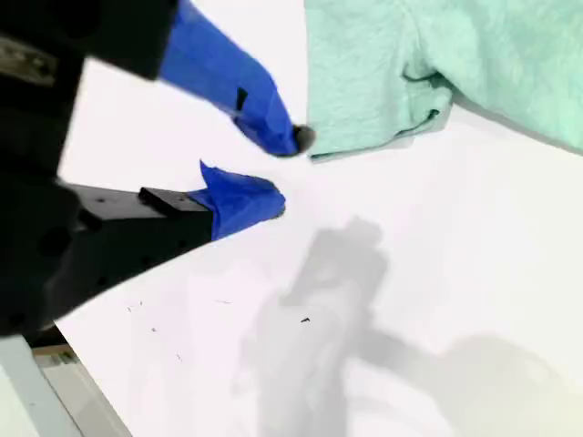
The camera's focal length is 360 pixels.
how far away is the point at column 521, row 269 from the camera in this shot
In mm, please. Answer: Its depth is about 131 mm.
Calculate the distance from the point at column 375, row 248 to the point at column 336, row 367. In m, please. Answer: Approximately 0.058 m.
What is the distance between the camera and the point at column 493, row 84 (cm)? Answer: I'd estimate 13.4 cm.
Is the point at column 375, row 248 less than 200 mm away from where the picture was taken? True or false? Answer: True.
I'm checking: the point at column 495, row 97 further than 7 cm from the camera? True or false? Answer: True.
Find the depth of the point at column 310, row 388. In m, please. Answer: Looks like 0.171 m.
